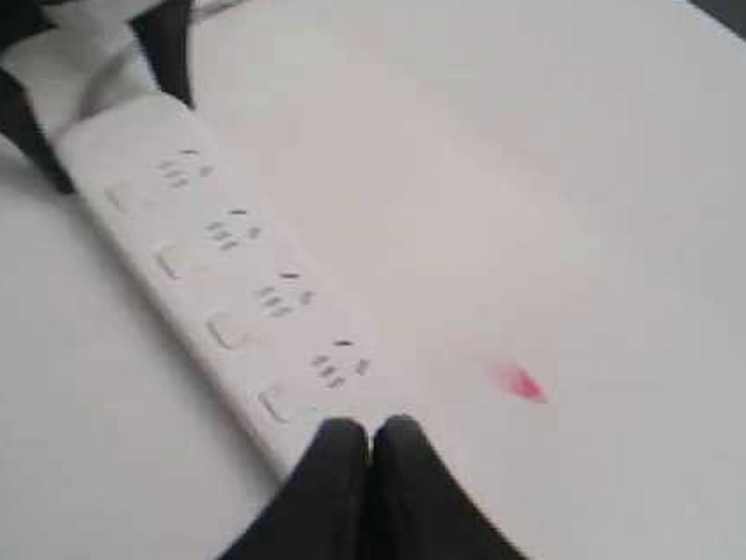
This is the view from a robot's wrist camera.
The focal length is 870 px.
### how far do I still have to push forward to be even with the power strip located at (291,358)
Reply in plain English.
For the fingertips to be even with the power strip located at (291,358), the arm must advance 25.9 cm.

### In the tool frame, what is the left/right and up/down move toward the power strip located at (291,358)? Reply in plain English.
To line the gripper up with the power strip located at (291,358) in its own frame, it should move 2.9 cm to the left and 9.7 cm down.

